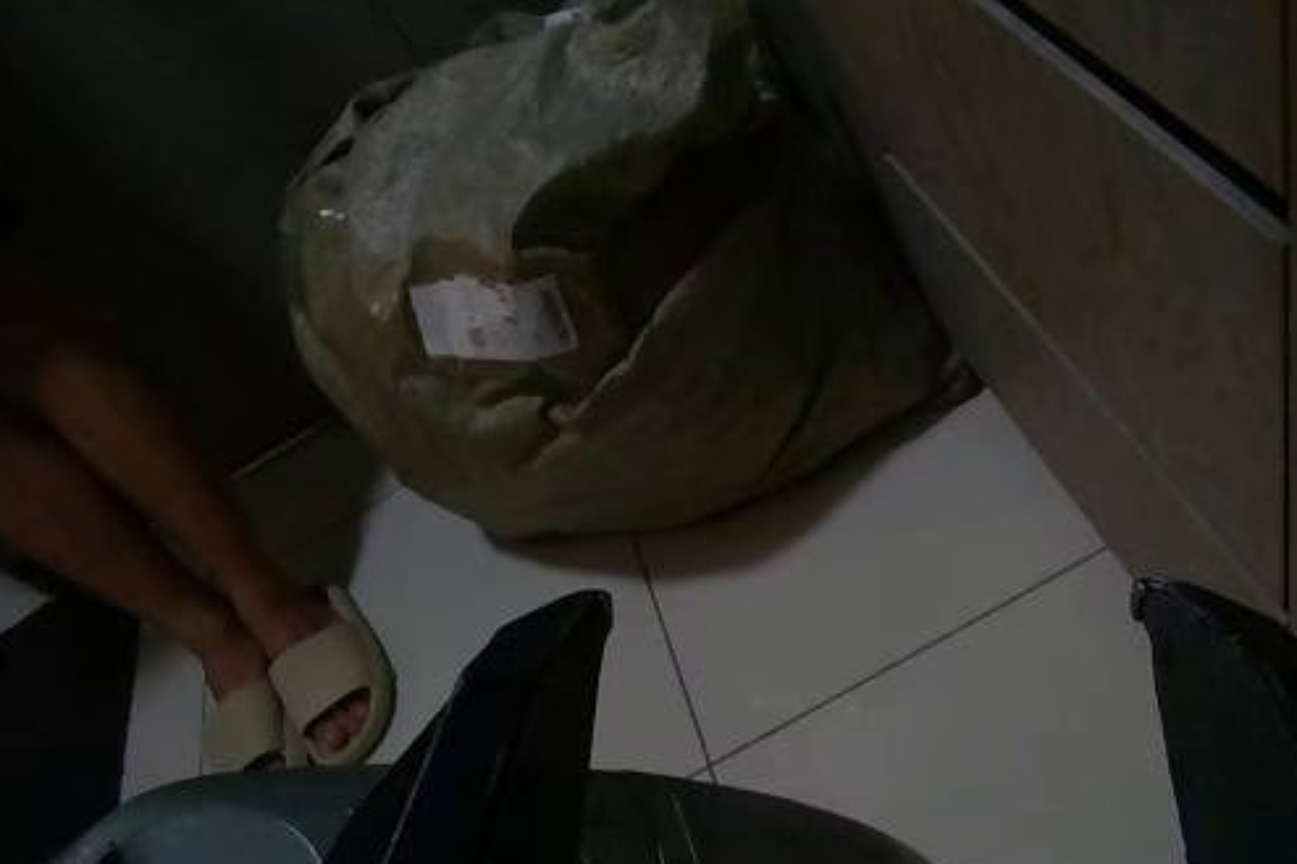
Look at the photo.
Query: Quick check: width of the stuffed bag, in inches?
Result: 18.6 inches
